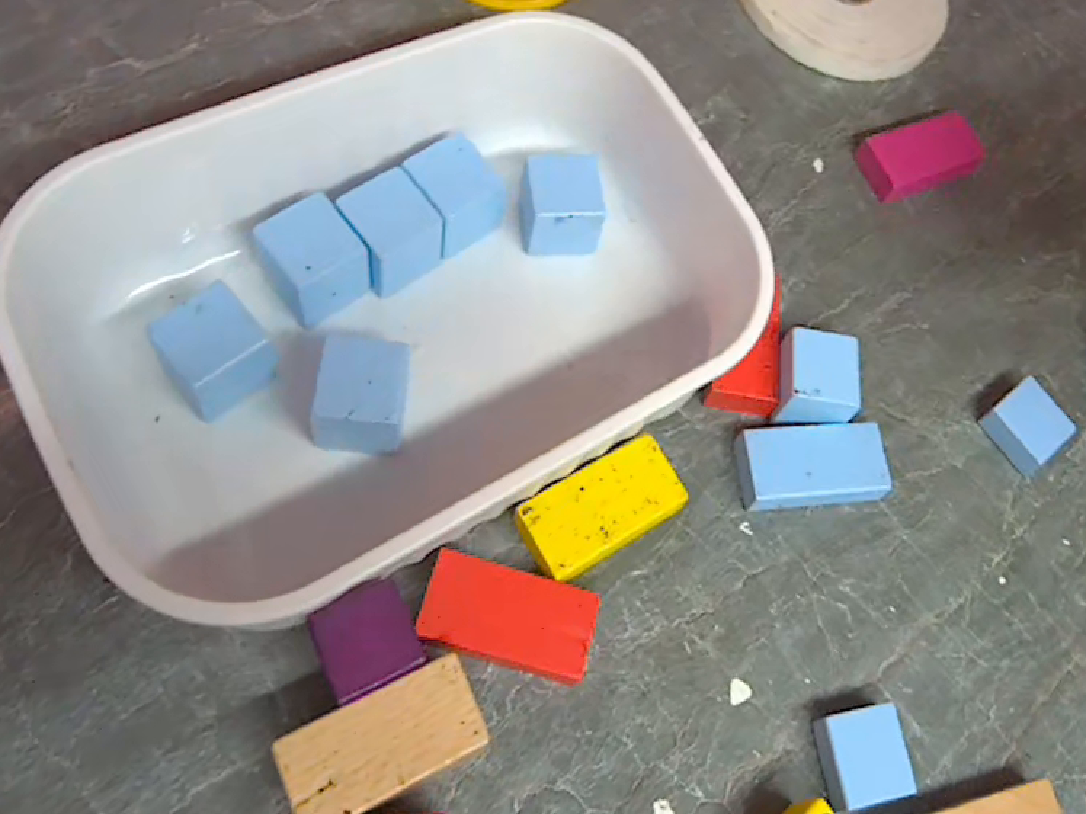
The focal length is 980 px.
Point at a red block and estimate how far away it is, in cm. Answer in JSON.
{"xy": [509, 618], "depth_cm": 34.2}
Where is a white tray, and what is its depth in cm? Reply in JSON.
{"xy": [228, 521], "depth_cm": 34.5}
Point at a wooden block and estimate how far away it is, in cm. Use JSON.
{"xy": [393, 739], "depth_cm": 30.4}
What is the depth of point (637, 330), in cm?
41.5
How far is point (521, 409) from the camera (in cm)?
38.8
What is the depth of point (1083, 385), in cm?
46.5
